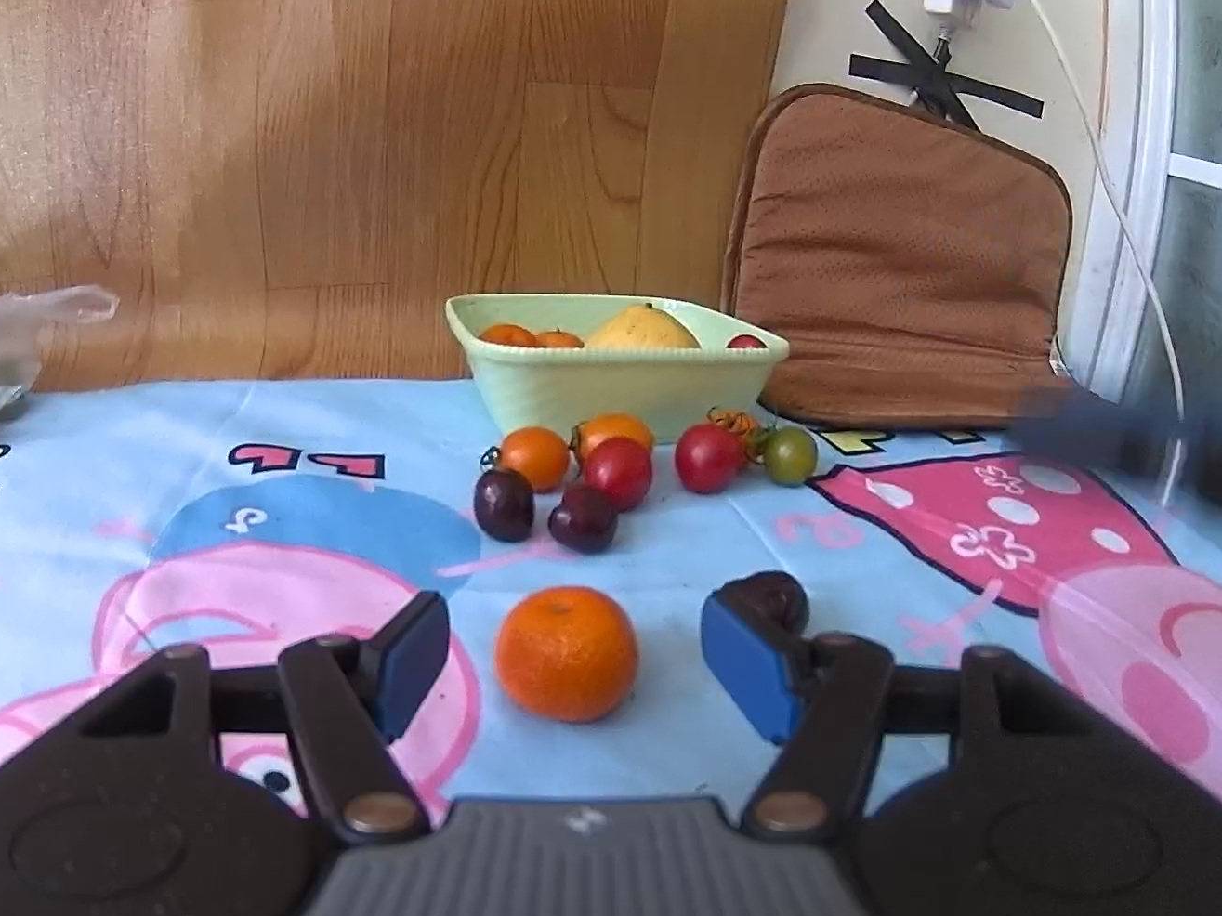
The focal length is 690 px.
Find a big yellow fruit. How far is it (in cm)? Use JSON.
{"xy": [643, 329], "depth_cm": 34.2}
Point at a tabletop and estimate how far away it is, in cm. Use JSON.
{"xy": [104, 513], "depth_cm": 24.2}
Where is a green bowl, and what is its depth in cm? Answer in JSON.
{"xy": [615, 375], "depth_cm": 31.9}
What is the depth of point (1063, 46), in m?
0.476
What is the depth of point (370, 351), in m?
0.452
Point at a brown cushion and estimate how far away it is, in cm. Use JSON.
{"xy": [894, 281], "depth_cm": 51.5}
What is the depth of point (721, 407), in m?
0.349
